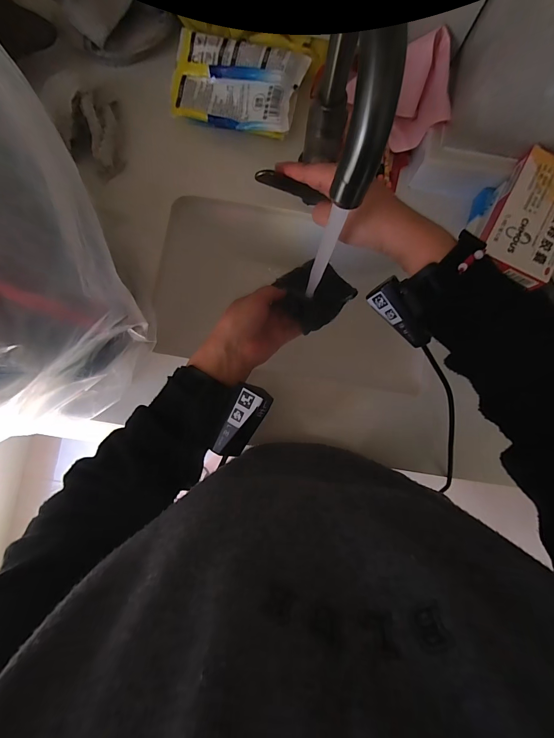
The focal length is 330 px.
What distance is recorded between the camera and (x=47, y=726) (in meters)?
0.123

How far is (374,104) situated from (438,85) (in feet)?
0.961

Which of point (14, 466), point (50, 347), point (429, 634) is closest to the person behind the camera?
point (429, 634)

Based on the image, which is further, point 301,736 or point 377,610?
point 377,610

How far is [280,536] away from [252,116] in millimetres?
443

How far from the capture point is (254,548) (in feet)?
0.616

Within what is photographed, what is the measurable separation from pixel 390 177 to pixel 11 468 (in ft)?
4.498

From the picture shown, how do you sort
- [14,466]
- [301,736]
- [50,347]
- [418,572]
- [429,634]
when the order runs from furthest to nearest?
[14,466] > [50,347] > [418,572] > [429,634] > [301,736]

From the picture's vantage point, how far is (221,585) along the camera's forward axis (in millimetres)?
164

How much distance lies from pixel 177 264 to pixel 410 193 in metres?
0.309

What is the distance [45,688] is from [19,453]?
128.3cm

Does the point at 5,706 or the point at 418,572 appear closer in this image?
the point at 5,706

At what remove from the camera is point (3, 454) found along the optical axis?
108.0 cm

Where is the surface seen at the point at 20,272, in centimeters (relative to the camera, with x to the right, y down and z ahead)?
(-12.9, -4.8, 16.8)

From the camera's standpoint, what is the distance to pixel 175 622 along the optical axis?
0.499ft

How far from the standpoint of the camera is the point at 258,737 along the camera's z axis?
0.385ft

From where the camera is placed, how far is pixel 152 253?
15.79 inches

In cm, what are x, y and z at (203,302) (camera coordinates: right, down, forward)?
(-10.2, -9.2, 46.3)

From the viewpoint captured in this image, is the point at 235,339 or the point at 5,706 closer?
the point at 5,706

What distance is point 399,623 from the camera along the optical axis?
163 millimetres

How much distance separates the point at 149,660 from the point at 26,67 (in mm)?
556

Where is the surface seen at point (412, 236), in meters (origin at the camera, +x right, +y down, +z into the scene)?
(0.108, -0.105, 0.267)

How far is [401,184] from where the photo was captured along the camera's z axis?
0.423m
